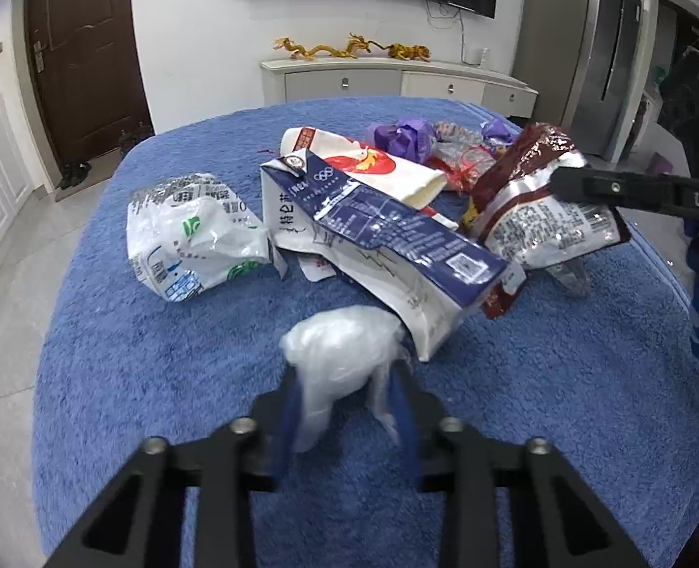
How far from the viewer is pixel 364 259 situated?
0.474 ft

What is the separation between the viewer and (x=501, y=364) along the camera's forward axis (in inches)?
5.27

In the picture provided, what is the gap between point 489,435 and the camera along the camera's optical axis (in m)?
0.110

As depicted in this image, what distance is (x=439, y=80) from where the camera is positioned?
4.245 feet

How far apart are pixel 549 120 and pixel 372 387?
2.367 meters

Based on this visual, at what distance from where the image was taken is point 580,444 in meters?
0.101

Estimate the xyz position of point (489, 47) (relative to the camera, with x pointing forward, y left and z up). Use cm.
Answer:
(145.2, -97.0, 164.6)

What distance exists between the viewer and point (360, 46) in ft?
3.846

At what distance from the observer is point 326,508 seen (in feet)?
0.301

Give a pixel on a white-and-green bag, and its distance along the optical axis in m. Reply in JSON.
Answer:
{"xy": [189, 237], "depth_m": 0.130}

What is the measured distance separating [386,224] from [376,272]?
2.5cm

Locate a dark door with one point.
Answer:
(85, 55)

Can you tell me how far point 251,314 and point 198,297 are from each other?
3.6 cm

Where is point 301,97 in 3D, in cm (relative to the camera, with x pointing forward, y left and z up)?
(112.9, 20.7, 81.1)

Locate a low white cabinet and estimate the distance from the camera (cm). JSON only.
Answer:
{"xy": [392, 81], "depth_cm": 122.2}

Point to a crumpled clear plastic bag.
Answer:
(342, 347)

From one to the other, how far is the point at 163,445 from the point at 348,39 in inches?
68.59

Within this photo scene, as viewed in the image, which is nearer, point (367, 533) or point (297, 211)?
point (367, 533)

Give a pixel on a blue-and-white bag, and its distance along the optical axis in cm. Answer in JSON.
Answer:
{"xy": [386, 233], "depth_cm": 12.6}

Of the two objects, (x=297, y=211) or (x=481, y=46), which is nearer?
(x=297, y=211)

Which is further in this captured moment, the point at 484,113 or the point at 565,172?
the point at 484,113

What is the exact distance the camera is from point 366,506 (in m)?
0.092
